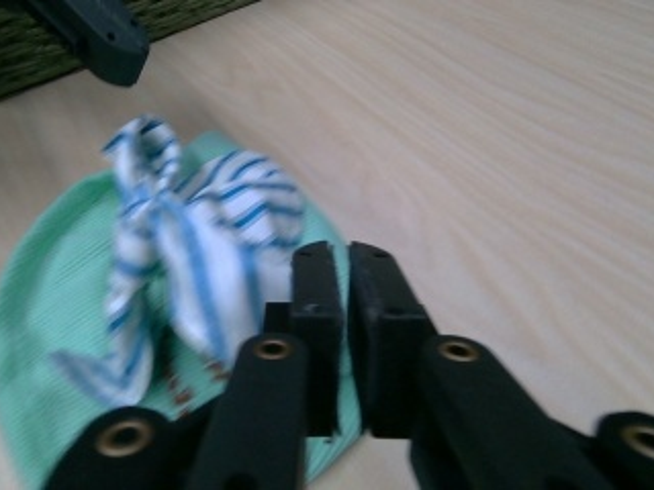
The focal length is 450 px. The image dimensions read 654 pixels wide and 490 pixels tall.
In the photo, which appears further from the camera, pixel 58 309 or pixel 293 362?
pixel 58 309

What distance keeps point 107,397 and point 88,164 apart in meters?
0.150

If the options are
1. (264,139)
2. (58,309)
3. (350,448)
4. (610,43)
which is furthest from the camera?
(610,43)

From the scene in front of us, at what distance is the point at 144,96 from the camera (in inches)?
11.42

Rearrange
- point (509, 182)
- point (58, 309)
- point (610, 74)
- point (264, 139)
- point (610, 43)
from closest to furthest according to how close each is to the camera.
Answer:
point (58, 309) < point (509, 182) < point (264, 139) < point (610, 74) < point (610, 43)

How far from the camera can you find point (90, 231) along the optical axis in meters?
0.215

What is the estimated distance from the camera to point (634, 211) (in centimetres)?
22.3

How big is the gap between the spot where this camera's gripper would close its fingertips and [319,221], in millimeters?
105

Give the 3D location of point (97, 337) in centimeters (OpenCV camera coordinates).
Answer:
(-9.8, 3.9, 18.1)

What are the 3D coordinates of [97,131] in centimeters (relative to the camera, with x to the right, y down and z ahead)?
(-14.5, -7.2, 26.9)

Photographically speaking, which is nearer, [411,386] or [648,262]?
[411,386]

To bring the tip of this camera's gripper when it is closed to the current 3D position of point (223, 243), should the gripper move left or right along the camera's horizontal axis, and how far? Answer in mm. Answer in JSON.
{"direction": "left", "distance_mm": 24}

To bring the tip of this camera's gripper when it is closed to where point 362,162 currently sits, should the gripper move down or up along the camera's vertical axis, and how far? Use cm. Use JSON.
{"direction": "up", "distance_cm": 5.2}

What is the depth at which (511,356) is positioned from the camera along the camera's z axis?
0.180 metres

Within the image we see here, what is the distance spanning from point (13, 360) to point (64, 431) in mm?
42

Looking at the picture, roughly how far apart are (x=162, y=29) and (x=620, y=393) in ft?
1.182

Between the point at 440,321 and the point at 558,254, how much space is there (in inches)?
2.63

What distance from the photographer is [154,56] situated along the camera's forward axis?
0.320 meters

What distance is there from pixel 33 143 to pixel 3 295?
0.394 feet

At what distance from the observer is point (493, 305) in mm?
193

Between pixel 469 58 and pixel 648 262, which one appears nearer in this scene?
pixel 648 262

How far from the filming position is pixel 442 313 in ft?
0.627

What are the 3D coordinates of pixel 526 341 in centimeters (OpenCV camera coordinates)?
(7.9, 3.9, 18.3)

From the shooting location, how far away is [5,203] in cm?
23.5

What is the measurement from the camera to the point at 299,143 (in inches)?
10.08

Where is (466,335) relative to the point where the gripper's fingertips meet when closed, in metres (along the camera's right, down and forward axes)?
(0.056, 0.031, 0.073)
